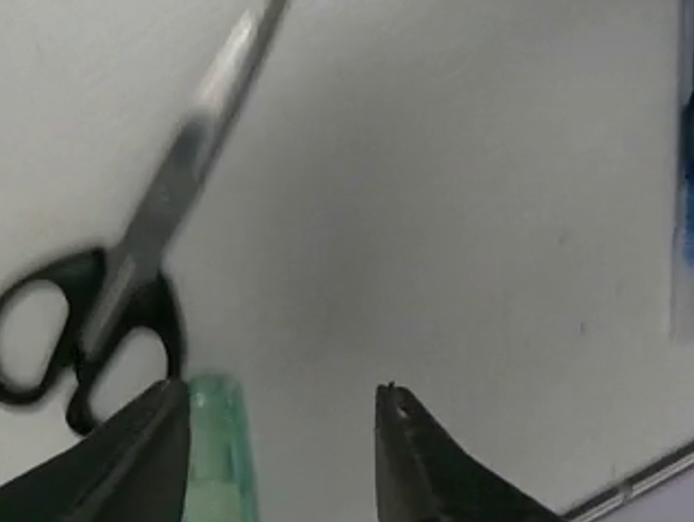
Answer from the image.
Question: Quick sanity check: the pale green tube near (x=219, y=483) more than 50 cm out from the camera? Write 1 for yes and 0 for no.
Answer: 0

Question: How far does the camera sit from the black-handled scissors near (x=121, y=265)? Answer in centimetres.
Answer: 26.2 cm

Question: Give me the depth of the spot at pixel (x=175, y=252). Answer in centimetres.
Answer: 26.6 cm

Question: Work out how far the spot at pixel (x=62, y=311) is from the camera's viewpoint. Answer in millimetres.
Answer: 267 mm

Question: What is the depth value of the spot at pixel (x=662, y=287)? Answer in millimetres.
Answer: 291 mm

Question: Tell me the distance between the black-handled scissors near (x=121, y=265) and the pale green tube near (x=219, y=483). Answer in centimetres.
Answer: 8.3 cm

